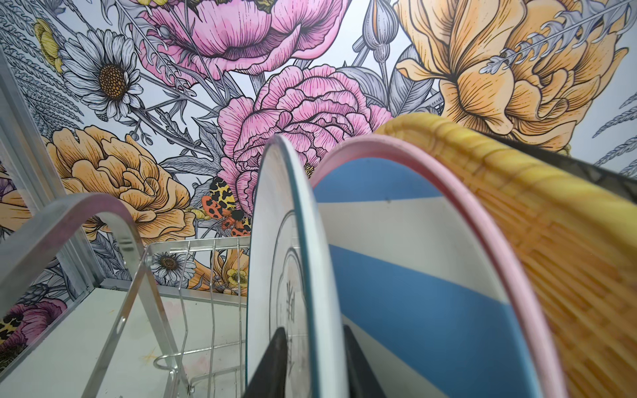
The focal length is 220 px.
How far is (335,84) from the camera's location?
1.123 ft

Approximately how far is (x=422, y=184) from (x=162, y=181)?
47.9cm

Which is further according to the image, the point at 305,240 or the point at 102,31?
the point at 102,31

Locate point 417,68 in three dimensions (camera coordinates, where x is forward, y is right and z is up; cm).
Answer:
(32.9, 15.5, 19.6)

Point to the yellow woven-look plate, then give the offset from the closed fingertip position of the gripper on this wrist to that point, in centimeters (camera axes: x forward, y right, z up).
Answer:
(551, 207), offset (-1.2, 8.9, 5.2)

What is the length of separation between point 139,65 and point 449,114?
485 millimetres

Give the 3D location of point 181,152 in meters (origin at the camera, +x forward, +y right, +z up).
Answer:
(0.402, -0.236, 0.098)

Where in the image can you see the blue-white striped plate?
(396,241)

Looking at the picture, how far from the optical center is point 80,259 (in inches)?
20.08

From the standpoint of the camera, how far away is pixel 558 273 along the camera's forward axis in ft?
0.272

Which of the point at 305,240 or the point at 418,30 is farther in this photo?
the point at 418,30

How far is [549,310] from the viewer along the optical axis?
85 millimetres

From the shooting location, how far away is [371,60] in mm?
327

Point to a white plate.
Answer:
[275, 241]

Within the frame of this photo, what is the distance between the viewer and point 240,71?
338mm

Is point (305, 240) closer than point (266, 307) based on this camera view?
Yes

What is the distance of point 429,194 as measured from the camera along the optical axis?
0.089 metres

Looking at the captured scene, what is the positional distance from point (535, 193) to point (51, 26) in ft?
1.841

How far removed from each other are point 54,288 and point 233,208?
431mm

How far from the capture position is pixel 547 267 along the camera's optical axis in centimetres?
8.6

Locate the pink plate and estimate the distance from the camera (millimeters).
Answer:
(483, 220), 69 millimeters
